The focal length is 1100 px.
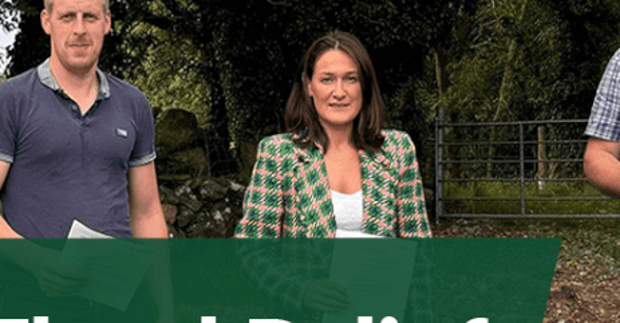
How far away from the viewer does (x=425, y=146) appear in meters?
16.3

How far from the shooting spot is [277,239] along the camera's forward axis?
2682mm

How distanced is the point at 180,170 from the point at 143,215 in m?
11.0

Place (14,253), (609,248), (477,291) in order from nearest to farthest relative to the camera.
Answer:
(477,291) < (14,253) < (609,248)

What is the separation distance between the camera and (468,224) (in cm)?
1524

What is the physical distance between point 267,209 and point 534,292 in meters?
1.08

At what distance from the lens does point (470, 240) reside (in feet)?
7.63

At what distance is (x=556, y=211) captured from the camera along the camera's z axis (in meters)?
16.4

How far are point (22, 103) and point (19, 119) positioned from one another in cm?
4

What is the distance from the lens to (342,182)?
9.56 ft

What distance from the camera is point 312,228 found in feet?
9.26

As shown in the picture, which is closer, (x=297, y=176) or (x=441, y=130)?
(x=297, y=176)

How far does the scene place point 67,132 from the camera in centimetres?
295

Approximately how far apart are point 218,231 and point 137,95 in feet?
33.5

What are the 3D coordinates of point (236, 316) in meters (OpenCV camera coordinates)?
(-0.13, 0.28, 1.94)

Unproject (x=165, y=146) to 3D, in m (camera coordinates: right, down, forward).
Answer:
(-1.88, -0.19, 14.21)

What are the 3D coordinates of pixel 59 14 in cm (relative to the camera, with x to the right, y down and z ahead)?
(-66, -39, 289)

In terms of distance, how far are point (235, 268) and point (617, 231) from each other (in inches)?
511

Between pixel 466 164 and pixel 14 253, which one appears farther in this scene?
pixel 466 164

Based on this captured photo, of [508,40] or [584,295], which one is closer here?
[584,295]

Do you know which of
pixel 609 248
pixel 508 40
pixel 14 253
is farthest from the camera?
pixel 508 40

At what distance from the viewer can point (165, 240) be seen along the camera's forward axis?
2.48m

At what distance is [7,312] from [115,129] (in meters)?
0.59
